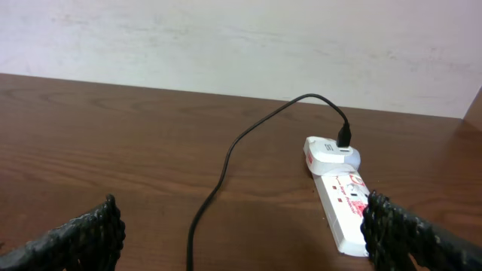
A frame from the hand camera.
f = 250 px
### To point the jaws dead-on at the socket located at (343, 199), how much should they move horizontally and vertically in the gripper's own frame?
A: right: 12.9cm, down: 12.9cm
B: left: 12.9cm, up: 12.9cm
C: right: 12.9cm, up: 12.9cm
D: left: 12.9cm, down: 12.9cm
A

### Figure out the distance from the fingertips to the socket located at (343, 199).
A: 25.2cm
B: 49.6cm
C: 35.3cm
A

